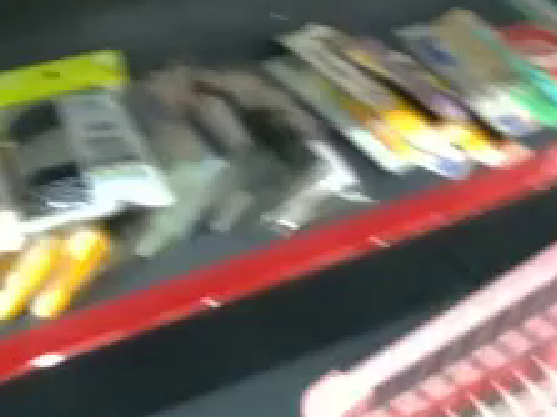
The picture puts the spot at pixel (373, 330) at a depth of 1228 millimeters.
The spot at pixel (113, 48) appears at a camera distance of 955 millimeters.
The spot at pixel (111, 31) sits 938 millimeters from the camera.
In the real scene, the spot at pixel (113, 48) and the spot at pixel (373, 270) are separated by 548 millimeters, point to point.
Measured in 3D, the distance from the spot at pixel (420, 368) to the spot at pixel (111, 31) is 572 millimeters.
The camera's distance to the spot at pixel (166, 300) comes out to 829 millimeters.
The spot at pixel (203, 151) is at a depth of 886 millimeters.
